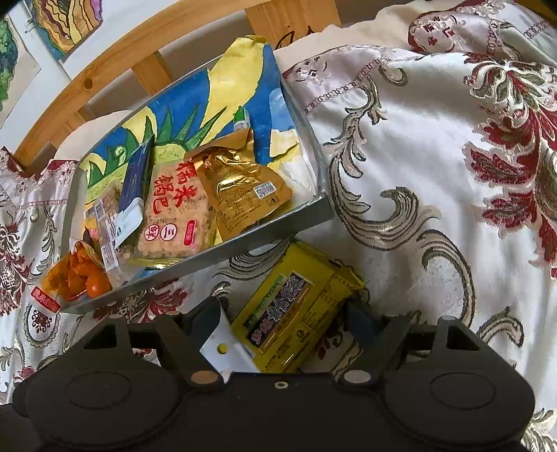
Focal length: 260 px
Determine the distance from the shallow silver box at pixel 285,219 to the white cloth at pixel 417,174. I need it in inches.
around 3.7 inches
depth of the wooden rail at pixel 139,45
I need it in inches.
around 9.9 inches
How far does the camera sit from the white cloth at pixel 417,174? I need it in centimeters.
around 15.5 centimeters
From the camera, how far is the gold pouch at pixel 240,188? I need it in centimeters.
around 18.6 centimeters
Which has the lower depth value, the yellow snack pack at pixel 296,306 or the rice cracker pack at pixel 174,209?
the yellow snack pack
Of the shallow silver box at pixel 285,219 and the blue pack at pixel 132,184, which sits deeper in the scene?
the blue pack
